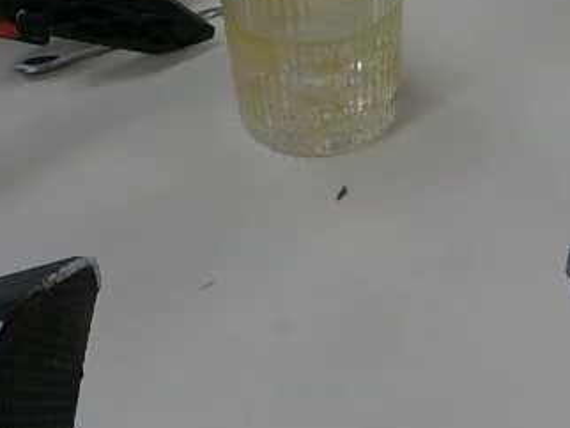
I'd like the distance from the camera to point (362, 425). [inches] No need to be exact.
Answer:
About 8 inches.
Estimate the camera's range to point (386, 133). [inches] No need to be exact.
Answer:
It's 11 inches away.
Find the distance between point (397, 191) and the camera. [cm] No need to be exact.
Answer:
Its depth is about 26 centimeters.
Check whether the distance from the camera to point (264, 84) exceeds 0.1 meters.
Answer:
yes
